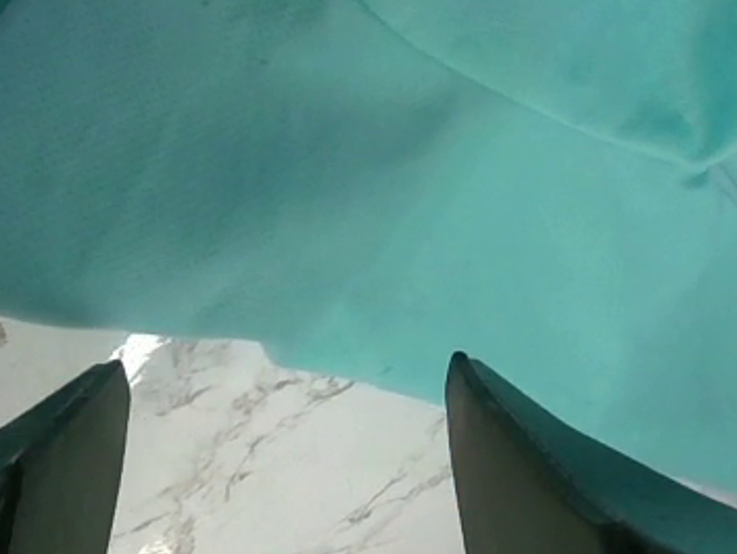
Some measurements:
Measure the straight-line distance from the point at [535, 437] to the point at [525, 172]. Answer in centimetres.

13.9 cm

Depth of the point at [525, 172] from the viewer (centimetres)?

23.3 cm

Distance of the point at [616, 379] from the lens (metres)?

0.311 m

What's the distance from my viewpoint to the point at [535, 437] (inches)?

4.2 in

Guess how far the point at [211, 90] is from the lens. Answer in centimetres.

15.5 cm

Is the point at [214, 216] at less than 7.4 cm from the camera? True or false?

false

